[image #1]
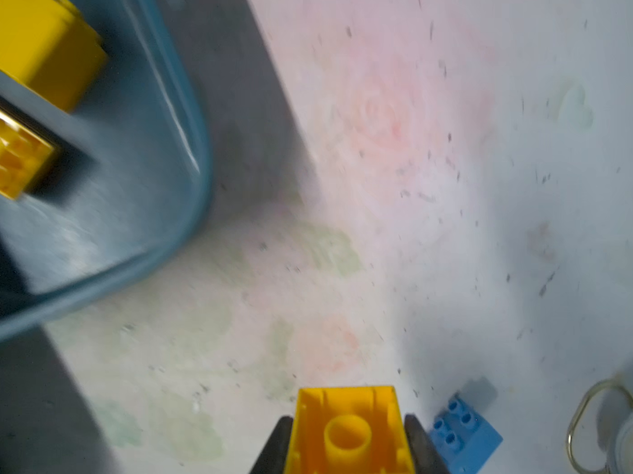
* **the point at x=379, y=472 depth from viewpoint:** 7.1 cm
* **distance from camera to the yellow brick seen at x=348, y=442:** 7.9 cm
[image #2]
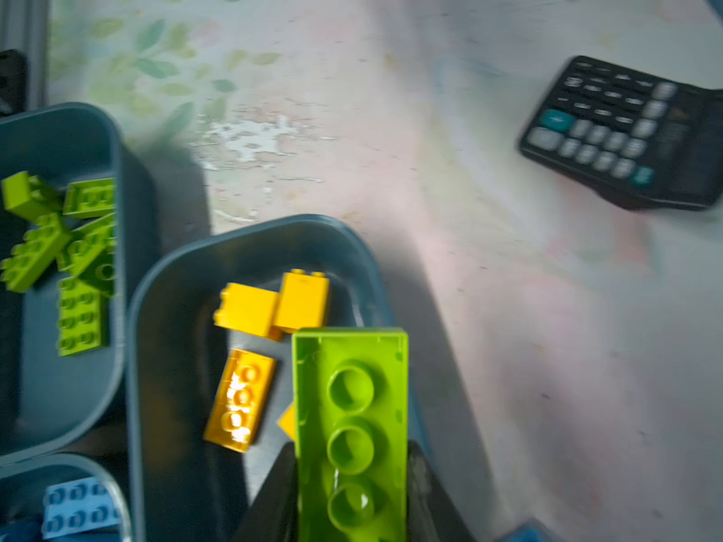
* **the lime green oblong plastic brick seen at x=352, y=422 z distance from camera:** 7.6 cm
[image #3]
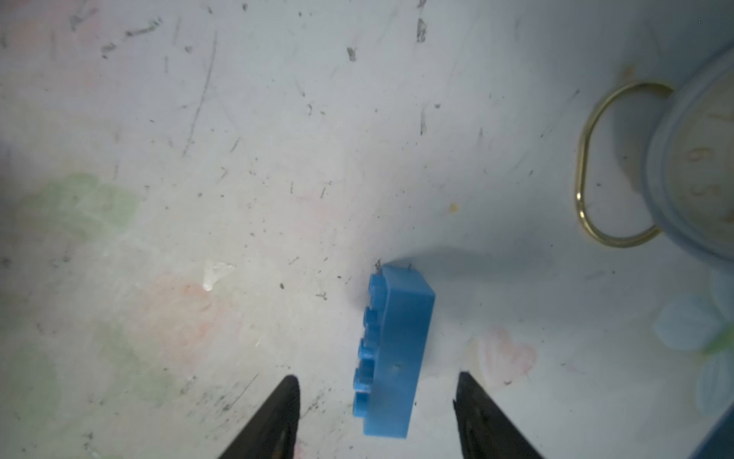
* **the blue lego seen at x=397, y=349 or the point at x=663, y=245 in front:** The blue lego seen at x=397, y=349
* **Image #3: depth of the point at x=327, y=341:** 13.6 cm
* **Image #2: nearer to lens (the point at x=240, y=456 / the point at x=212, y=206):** The point at x=240, y=456
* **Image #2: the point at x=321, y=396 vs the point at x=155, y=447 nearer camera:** The point at x=321, y=396
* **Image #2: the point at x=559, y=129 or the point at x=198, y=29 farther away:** The point at x=198, y=29
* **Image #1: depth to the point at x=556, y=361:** 22.6 cm
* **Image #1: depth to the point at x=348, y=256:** 20.7 cm
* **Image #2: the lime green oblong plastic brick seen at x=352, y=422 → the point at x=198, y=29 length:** 44.2 cm
